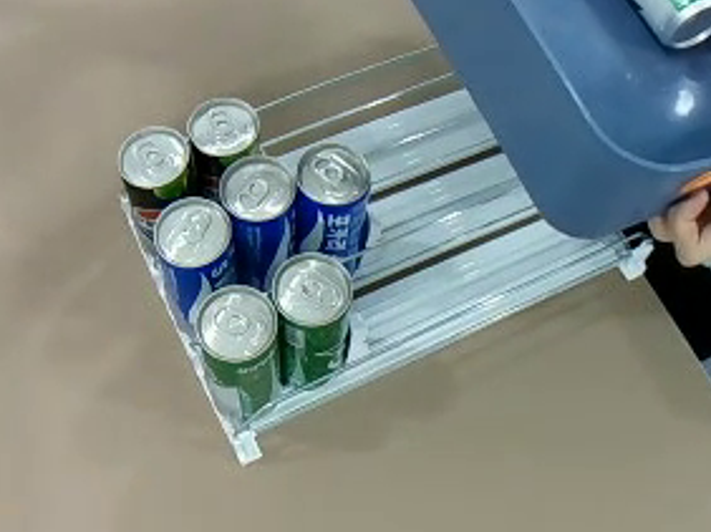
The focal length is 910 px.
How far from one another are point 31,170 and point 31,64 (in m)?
0.122

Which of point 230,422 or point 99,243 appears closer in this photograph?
point 230,422

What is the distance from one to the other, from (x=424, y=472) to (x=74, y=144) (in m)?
0.421

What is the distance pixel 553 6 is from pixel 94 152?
0.424 meters

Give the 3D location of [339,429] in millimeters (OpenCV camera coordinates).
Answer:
(-14, 124, 684)

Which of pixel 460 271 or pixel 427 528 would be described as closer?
pixel 427 528

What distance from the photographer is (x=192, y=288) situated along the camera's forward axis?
62.0 cm

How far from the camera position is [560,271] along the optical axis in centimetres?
75.1

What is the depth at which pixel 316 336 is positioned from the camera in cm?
59.2

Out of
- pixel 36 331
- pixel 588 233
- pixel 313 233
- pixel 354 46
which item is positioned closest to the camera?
pixel 588 233

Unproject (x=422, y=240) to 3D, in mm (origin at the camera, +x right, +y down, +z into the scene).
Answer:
(55, -21, 757)

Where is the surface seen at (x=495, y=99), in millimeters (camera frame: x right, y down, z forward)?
(76, -93, 497)

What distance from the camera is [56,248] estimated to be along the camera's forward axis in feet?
2.436

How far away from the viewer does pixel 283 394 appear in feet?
2.233

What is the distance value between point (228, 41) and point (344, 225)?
0.980 ft

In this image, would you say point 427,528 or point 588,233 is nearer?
point 588,233

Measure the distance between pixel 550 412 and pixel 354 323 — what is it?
0.559ft

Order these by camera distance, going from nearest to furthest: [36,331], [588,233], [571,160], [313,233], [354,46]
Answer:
1. [571,160]
2. [588,233]
3. [313,233]
4. [36,331]
5. [354,46]

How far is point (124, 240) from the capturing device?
74.9 centimetres

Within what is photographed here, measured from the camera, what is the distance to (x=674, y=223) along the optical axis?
49.8cm

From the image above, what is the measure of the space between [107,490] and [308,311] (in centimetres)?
22.5

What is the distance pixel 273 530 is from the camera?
2.124ft

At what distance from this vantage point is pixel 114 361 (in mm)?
701
